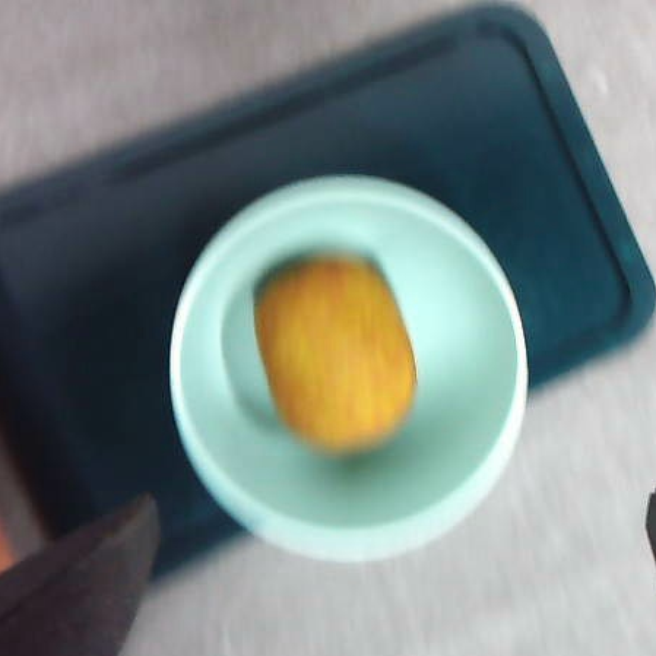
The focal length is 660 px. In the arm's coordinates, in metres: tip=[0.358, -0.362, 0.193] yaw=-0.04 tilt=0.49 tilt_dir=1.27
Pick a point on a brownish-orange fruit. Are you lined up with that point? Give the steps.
Brownish-orange fruit: at (333, 351)
Spot straight below the gripper: (360, 465)
Gap right in the image ≈ -0.012 m
Gap up in the image ≈ 0.043 m
Image right, in the arm's axes = (cos(yaw), sin(yaw)) = (cos(-0.04), sin(-0.04)) = (0.999, -0.040)
Image up, in the arm's axes = (-sin(yaw), cos(yaw)) = (0.040, 0.999)
Move = gap right * image right + gap up * image up = -0.012 * (0.999, -0.040) + 0.043 * (0.040, 0.999) = (-0.010, 0.043) m
Target = tip + move = (0.358, -0.362) + (-0.010, 0.043) = (0.348, -0.319) m
Distance to move = sqrt((-0.010)^2 + 0.043^2) = 0.044 m
Lined up (within 0.02 m)? 0.044 >= 0.02, so no
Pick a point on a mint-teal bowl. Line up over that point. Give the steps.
Mint-teal bowl: at (367, 517)
Spot straight below the gripper: (360, 465)
Gap right in the image ≈ 0.001 m
Gap up in the image ≈ -0.017 m
Image right, in the arm's axes = (cos(yaw), sin(yaw)) = (cos(-0.04), sin(-0.04)) = (0.999, -0.040)
Image up, in the arm's axes = (-sin(yaw), cos(yaw)) = (0.040, 0.999)
Move = gap right * image right + gap up * image up = 0.001 * (0.999, -0.040) + (-0.017) * (0.040, 0.999) = (0.000, -0.017) m
Target = tip + move = (0.358, -0.362) + (0.000, -0.017) = (0.358, -0.379) m
Distance to move = sqrt(0.000^2 + (-0.017)^2) = 0.017 m
Lined up before moving (within 0.02 m)? 0.017 < 0.02, so yes
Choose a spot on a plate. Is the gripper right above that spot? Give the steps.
Plate: at (512, 176)
Spot straight below the gripper: (360, 465)
Gap right in the image ≈ 0.068 m
Gap up in the image ≈ 0.127 m
Image right, in the arm's axes = (cos(yaw), sin(yaw)) = (cos(-0.04), sin(-0.04)) = (0.999, -0.040)
Image up, in the arm's axes = (-sin(yaw), cos(yaw)) = (0.040, 0.999)
Move = gap right * image right + gap up * image up = 0.068 * (0.999, -0.040) + 0.127 * (0.040, 0.999) = (0.073, 0.124) m
Target = tip + move = (0.358, -0.362) + (0.073, 0.124) = (0.431, -0.238) m
Distance to move = sqrt(0.073^2 + 0.124^2) = 0.144 m
Lined up (within 0.02 m)? 0.144 >= 0.02, so no
